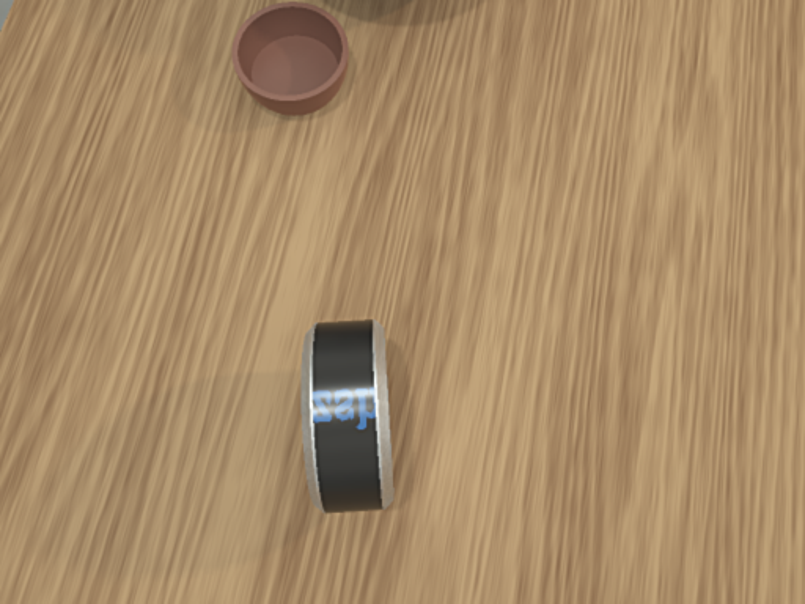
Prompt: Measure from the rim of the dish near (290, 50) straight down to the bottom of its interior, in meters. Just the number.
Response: 0.02

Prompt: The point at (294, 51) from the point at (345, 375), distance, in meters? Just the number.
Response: 0.23

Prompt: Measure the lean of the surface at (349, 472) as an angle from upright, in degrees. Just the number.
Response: 48

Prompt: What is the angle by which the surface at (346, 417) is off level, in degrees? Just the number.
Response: 10

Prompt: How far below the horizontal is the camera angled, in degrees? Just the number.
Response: 72

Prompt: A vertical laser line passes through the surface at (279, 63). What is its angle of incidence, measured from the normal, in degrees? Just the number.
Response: 0

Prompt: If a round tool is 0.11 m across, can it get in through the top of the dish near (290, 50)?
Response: no

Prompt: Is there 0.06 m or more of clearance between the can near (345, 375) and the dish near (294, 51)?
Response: yes

